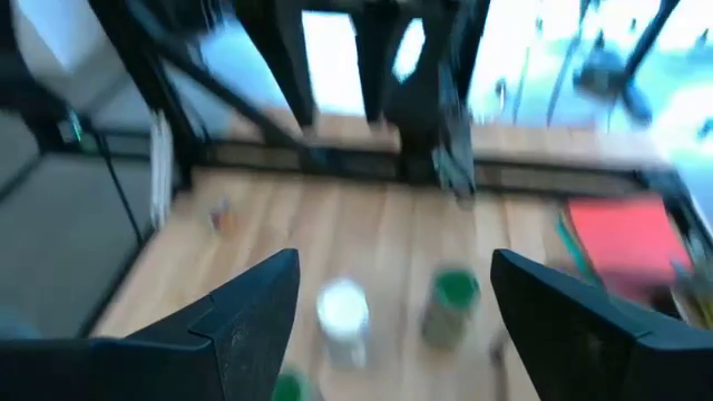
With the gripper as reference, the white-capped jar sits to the left.
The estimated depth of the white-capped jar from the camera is 325 millimeters.
